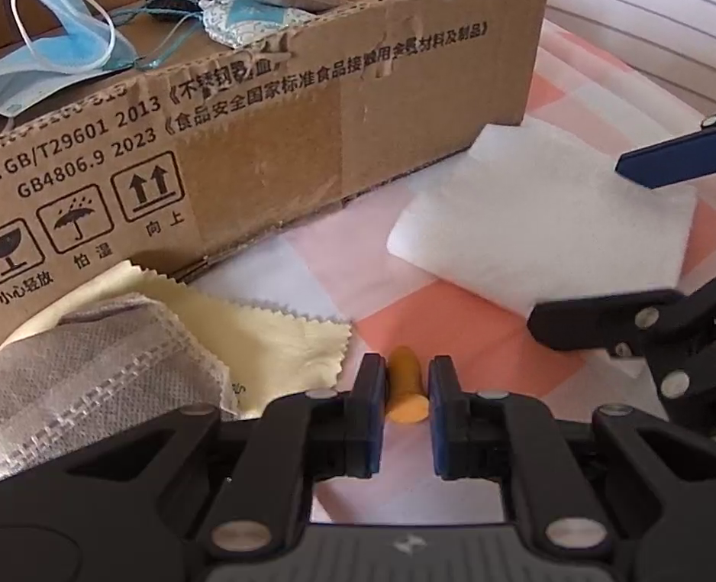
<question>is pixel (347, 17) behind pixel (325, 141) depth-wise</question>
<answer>no</answer>
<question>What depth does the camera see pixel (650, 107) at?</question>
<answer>0.270 m</answer>
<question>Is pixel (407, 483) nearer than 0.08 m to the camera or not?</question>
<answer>no</answer>
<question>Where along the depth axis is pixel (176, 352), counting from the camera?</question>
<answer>0.163 m</answer>
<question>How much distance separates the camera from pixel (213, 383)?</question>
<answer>0.162 m</answer>
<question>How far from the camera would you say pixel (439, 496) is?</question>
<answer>0.151 m</answer>
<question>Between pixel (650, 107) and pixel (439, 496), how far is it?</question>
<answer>0.240 m</answer>
